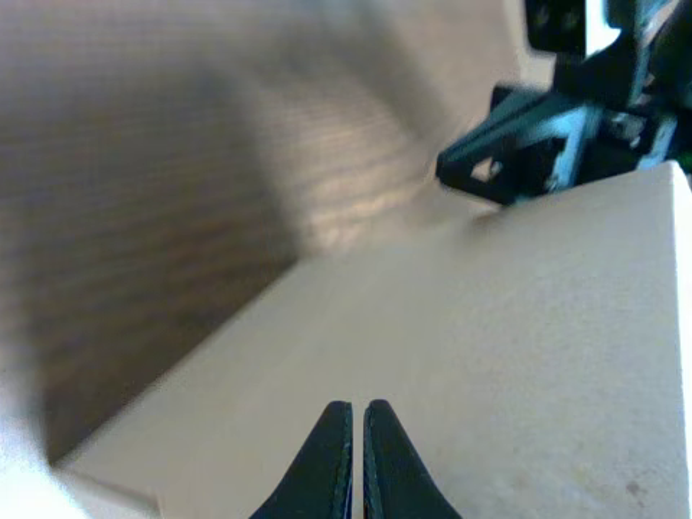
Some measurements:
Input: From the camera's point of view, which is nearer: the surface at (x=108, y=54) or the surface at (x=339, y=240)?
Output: The surface at (x=108, y=54)
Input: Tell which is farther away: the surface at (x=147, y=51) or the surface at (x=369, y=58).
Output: The surface at (x=369, y=58)
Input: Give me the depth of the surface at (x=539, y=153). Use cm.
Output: Approx. 24.4cm
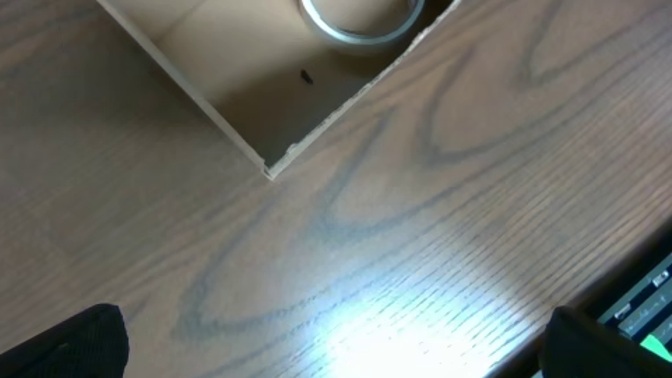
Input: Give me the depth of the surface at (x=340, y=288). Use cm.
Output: Approx. 32.8cm
